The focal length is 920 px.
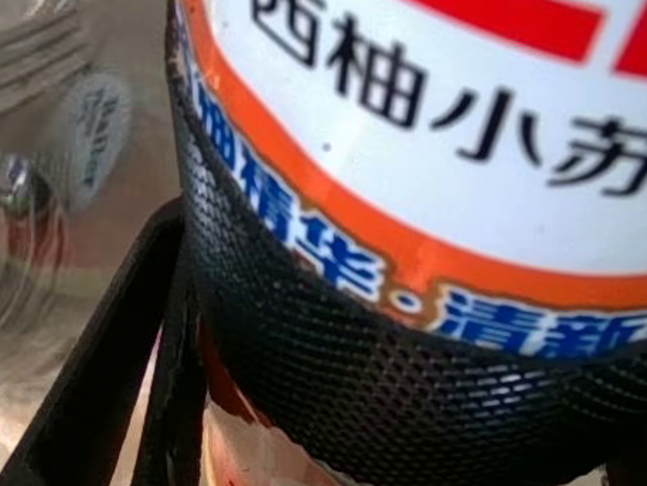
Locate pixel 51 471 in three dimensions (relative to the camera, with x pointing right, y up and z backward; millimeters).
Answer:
(-27, -23, -90)

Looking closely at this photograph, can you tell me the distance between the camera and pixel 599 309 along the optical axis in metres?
0.066

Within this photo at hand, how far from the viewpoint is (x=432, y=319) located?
0.232ft

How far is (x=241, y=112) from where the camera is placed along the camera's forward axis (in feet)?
0.222

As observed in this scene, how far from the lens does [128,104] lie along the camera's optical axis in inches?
7.90

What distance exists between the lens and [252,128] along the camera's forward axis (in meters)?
0.067

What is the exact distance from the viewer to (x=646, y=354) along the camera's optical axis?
0.241 feet

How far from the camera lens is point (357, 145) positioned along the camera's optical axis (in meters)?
0.060

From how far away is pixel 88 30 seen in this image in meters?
0.200

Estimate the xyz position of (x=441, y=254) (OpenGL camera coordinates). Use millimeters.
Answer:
(8, -1, -64)

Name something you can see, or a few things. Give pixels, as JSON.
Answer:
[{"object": "white-and-orange detergent bottle", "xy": [531, 27]}]
